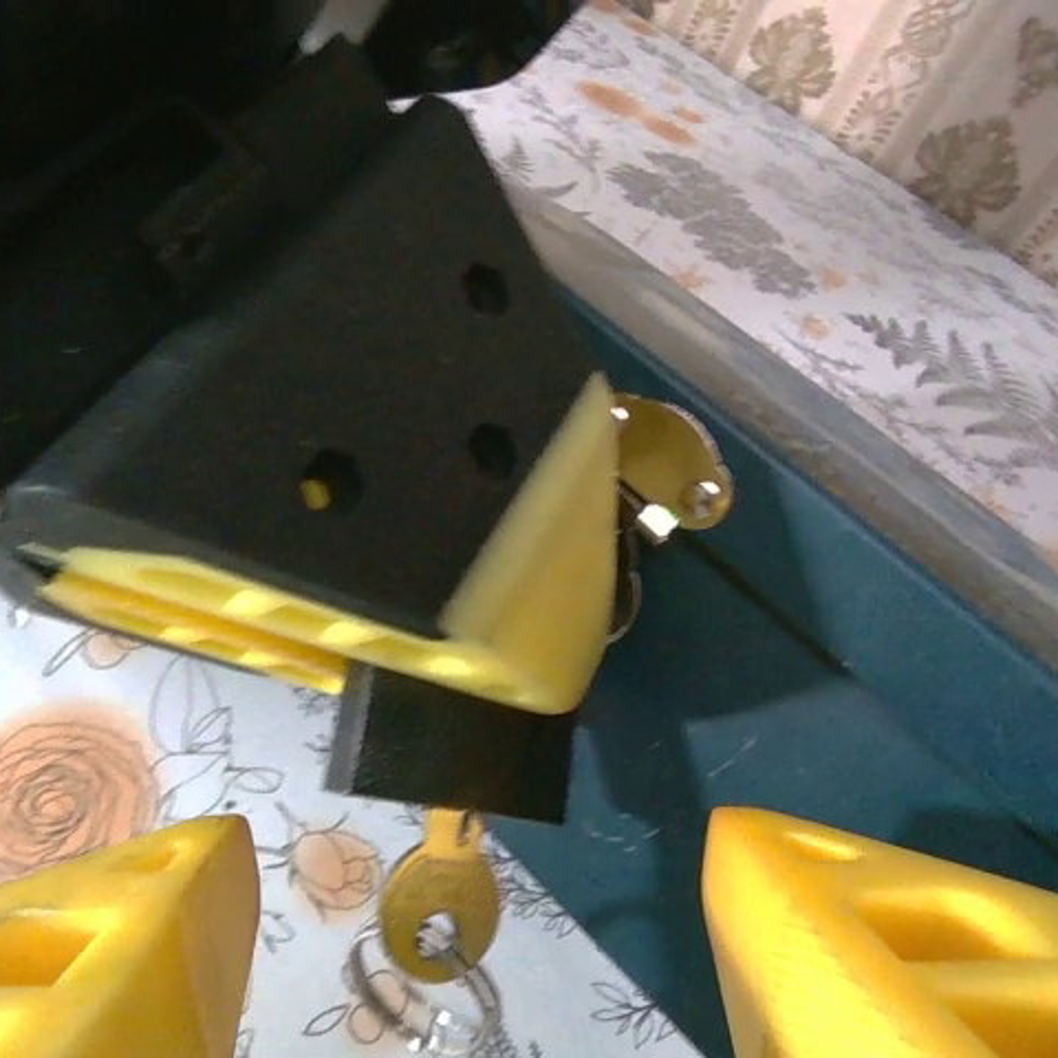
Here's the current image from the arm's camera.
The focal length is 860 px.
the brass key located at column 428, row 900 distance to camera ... 10.6 cm.
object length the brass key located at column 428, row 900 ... 2.2 cm.
